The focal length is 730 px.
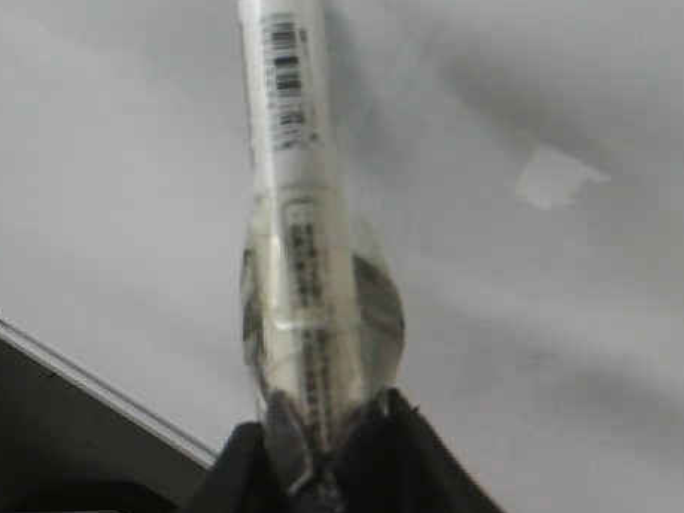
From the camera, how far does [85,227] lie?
0.25 metres

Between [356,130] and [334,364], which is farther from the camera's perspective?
[356,130]

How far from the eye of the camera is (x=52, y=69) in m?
0.21

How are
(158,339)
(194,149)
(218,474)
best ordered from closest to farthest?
(218,474)
(194,149)
(158,339)

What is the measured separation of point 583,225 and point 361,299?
0.194 feet

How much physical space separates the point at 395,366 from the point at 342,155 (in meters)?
0.08

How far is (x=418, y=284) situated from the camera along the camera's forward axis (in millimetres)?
204

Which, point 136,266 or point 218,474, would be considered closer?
point 218,474

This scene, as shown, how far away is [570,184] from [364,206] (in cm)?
5.6

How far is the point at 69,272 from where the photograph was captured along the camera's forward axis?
282mm

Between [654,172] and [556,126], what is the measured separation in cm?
2.2

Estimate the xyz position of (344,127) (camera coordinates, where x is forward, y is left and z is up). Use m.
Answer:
(0.187, -0.001, 0.033)

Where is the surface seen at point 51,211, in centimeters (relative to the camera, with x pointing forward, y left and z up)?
(25.8, 10.3, 1.6)

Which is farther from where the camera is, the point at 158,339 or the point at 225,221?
the point at 158,339

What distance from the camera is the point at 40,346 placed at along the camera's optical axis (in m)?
0.34

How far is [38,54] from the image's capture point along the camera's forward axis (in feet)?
0.69

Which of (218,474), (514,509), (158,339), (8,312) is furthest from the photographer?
(8,312)

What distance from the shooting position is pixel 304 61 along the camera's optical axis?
12.5 centimetres

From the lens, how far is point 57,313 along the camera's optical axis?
31.2cm

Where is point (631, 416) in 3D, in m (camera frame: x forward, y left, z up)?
(0.193, -0.075, -0.042)

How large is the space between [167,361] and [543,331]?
0.523 feet

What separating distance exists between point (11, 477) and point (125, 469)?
165mm

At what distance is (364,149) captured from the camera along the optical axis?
0.19 m
